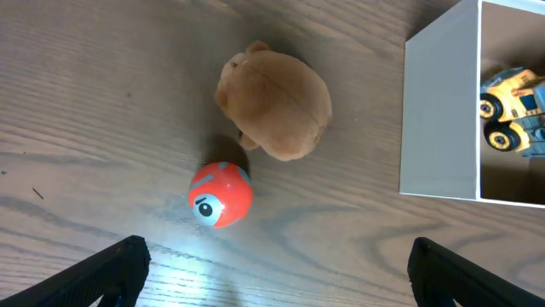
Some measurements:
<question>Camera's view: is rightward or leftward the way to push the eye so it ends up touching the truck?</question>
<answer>rightward</answer>
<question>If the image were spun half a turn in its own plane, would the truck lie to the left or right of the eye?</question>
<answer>left</answer>
